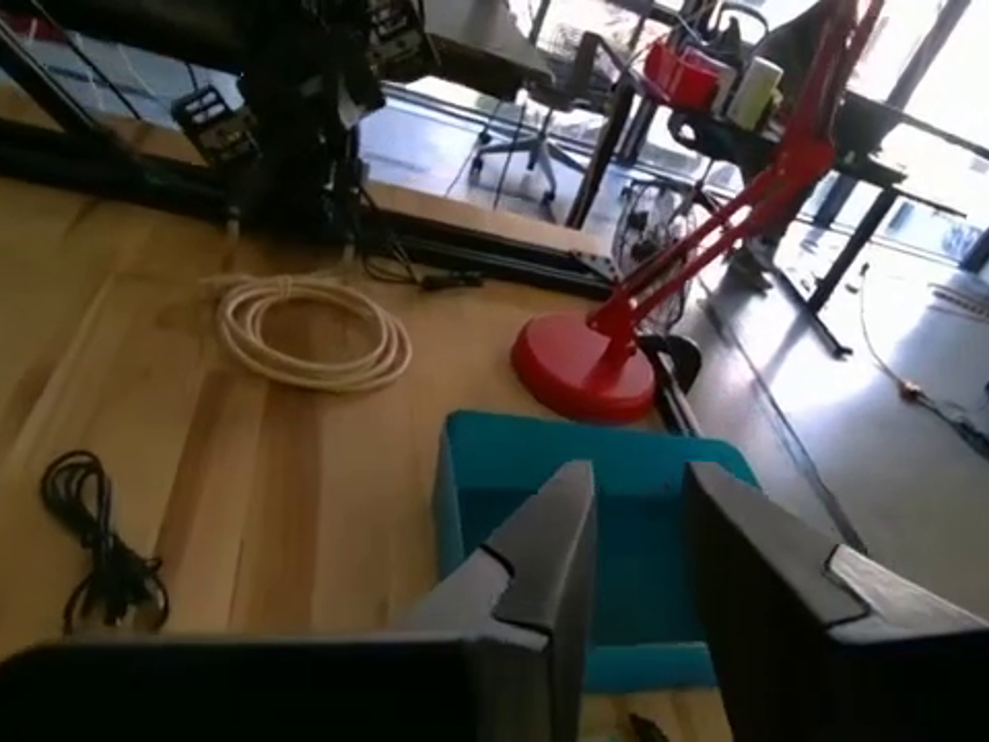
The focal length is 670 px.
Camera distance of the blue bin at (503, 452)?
roughly 505 millimetres
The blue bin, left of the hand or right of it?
left
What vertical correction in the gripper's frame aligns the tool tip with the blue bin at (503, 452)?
down by 179 millimetres
